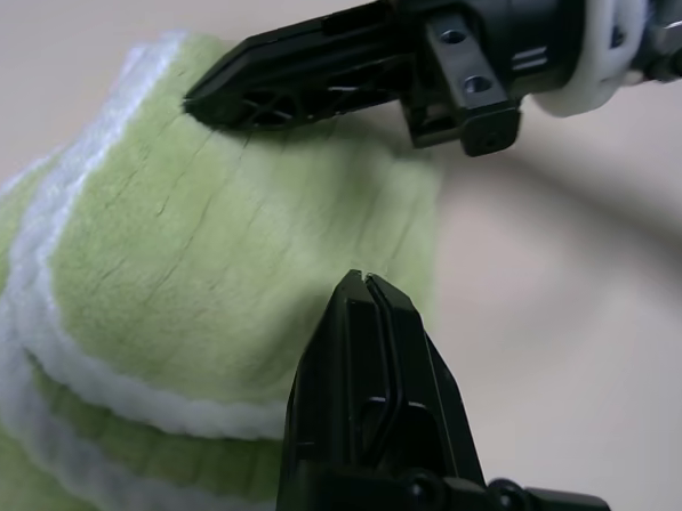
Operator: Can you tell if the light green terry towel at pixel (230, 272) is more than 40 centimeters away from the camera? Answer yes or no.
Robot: no
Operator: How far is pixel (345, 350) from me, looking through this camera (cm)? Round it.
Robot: 9 centimeters
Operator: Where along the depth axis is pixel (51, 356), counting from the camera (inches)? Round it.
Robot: 5 inches
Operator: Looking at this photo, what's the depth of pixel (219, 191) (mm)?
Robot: 160 millimeters
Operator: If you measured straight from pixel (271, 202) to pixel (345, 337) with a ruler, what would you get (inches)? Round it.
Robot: 3 inches
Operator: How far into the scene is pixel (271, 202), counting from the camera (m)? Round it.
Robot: 0.17 meters
